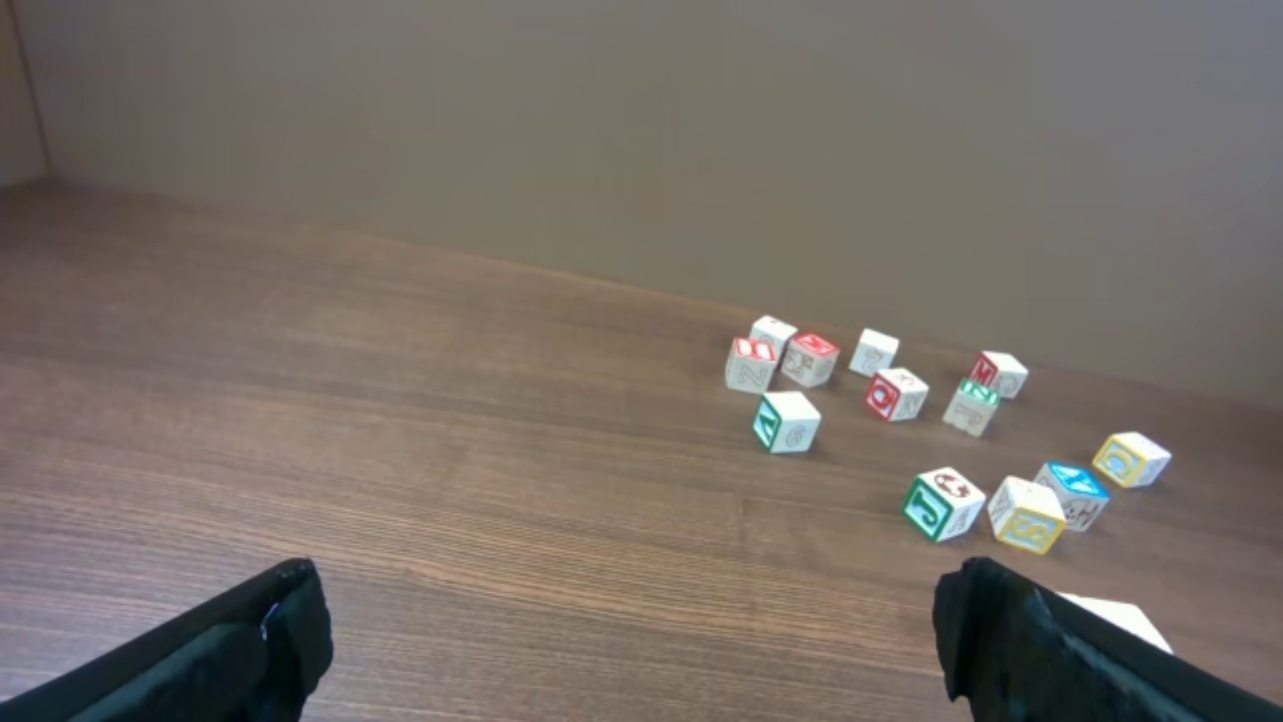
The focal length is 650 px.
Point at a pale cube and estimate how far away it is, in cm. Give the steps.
Location: (1133, 458)
Opposite edges: (1117, 481), (1146, 437)
Size in pixels = √((1146 - 1117)² + (481 - 437)²) = 53 px
True size ≈ 3.8 cm
Depth = focal length × true size / size in pixels = 650 × 3.8 / 53 = 46.6 cm
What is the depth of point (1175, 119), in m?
0.541
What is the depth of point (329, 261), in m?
0.532
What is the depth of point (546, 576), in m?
0.302
